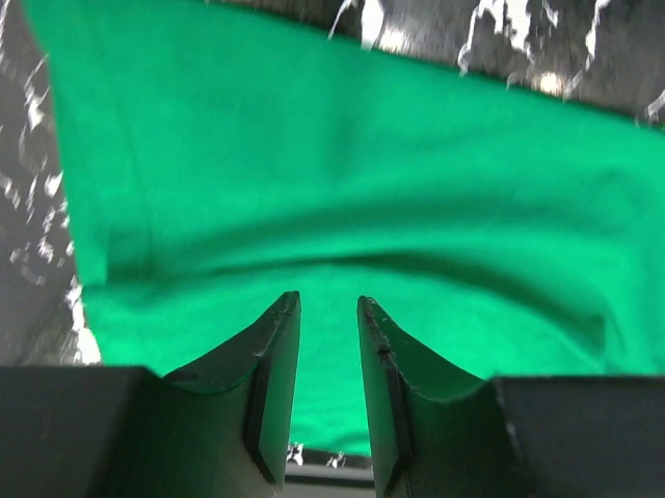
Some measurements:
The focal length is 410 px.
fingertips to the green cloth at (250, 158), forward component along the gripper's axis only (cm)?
It's 7.1 cm.

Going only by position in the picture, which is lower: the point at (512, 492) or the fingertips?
In the picture, the point at (512, 492) appears lower than the fingertips.

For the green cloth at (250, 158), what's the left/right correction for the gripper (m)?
My estimate is 0.037 m left.

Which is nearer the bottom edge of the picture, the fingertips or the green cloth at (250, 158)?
The fingertips are closer to the bottom edge than the green cloth at (250, 158).

